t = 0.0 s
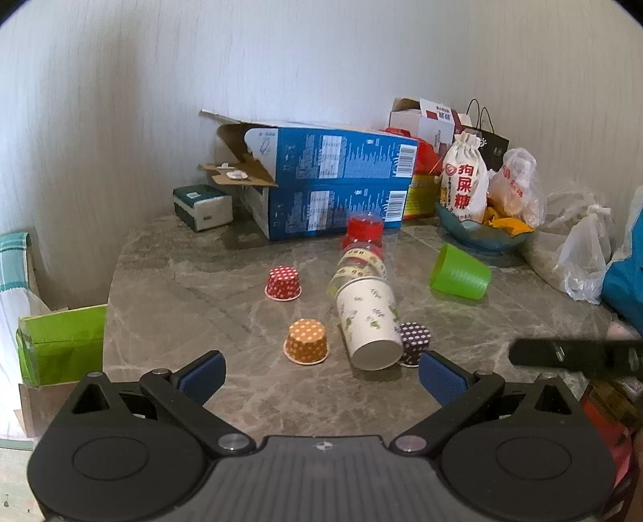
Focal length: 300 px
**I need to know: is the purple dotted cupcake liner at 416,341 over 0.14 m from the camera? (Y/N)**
Y.

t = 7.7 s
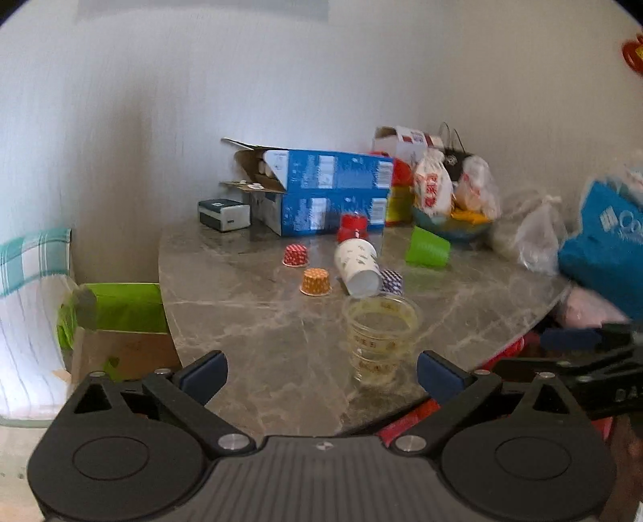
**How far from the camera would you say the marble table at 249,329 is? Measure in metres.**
0.356

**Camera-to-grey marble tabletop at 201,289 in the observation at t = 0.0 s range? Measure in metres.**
0.393

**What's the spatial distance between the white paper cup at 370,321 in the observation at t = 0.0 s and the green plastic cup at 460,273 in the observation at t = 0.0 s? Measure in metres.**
0.199

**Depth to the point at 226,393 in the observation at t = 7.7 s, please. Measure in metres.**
0.260

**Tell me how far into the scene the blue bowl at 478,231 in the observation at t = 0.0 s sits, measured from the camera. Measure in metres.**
0.530

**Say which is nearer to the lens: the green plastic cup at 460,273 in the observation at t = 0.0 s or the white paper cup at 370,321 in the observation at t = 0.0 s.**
white paper cup

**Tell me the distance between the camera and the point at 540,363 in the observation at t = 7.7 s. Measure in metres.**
0.127

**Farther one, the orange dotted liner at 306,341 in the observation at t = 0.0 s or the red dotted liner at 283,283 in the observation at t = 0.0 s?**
red dotted liner

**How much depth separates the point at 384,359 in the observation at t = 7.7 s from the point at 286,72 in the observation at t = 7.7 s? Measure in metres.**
0.478

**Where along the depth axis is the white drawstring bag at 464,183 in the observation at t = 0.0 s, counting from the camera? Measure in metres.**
0.527

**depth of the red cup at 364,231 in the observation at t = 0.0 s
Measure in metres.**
0.466

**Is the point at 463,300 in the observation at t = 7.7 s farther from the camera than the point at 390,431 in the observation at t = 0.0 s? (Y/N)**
Y.

